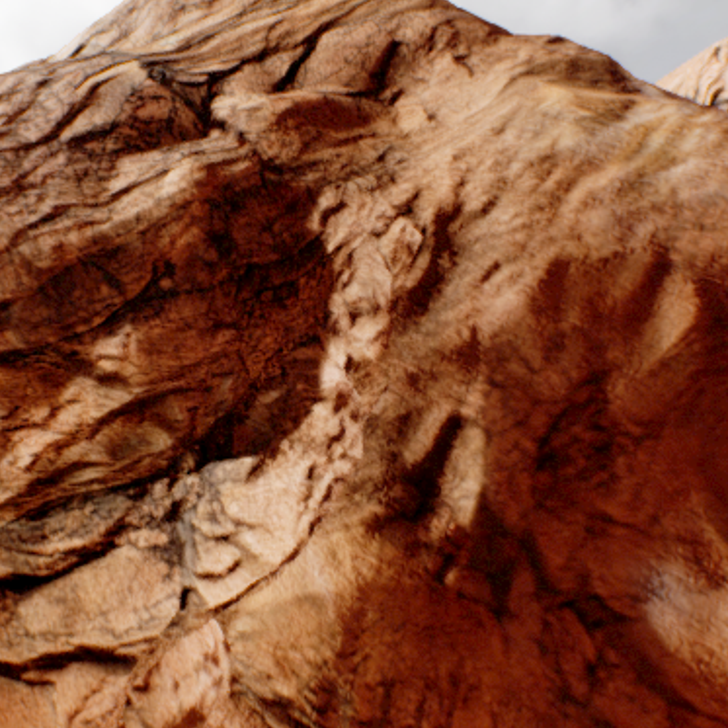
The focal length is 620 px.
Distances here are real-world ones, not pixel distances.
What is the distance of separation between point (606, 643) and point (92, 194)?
1137cm

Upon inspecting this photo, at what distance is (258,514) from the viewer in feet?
30.3

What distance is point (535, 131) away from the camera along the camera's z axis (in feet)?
35.5

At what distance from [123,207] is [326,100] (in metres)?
4.97

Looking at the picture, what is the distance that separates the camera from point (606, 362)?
9.12 meters

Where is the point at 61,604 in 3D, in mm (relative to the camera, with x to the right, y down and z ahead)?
(-4870, 3851, 9470)

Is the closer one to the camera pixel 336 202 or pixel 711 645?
pixel 711 645

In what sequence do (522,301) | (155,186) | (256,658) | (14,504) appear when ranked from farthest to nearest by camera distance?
(155,186) > (14,504) > (522,301) > (256,658)

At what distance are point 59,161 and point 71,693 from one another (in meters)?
9.73

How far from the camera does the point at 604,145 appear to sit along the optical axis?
10.3 metres

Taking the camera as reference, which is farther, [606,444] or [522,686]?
[606,444]

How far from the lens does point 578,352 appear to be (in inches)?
362

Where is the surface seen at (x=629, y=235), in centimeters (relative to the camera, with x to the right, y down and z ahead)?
(367, -181, 930)

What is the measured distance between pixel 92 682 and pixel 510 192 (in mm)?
9904

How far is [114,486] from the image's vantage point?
1043 cm

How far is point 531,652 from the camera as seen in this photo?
8.53 m

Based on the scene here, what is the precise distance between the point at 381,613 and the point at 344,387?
3512 mm

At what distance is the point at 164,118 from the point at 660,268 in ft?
32.0

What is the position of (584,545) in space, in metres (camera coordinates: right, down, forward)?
(2.99, 2.51, 8.97)

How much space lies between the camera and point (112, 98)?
12855 millimetres

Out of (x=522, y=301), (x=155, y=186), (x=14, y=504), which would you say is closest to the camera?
(x=522, y=301)

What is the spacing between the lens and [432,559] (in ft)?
28.7

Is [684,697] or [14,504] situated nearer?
[684,697]
